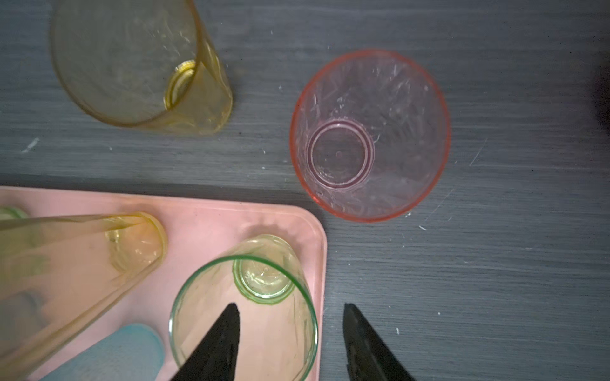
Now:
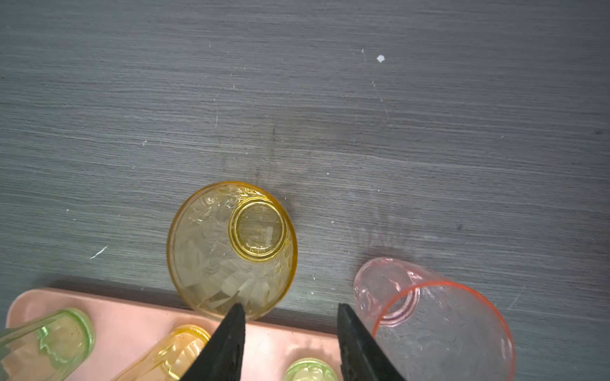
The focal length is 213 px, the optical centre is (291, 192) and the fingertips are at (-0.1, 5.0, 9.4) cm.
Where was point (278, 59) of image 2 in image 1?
out of view
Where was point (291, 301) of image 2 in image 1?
[241, 178]
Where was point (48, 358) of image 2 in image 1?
out of view
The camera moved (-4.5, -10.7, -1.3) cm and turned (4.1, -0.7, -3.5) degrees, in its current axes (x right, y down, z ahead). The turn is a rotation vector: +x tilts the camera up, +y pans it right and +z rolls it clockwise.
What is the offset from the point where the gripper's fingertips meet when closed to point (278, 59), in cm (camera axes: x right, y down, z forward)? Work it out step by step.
Match in image 1: out of view, so can't triangulate
Depth ≈ 22.4 cm
Right of the camera ≈ -1.4 cm
Down from the camera ≈ -13.2 cm
From the fingertips = (right, down, depth) - fingertips = (-1.4, -13.2, 22.4) - (-0.1, 5.0, 9.4) = (-1.3, -18.2, 13.0) cm
Between the fingers? no
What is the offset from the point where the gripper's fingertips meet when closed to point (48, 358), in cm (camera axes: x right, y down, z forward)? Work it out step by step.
Match in image 1: out of view, so can't triangulate
Depth ≈ 18.6 cm
Right of the camera ≈ -21.3 cm
Down from the camera ≈ 13.7 cm
From the fingertips = (right, down, depth) - fingertips = (-21.3, 13.7, 18.6) - (-0.1, 5.0, 9.4) = (-21.2, 8.7, 9.2) cm
Between the fingers? no
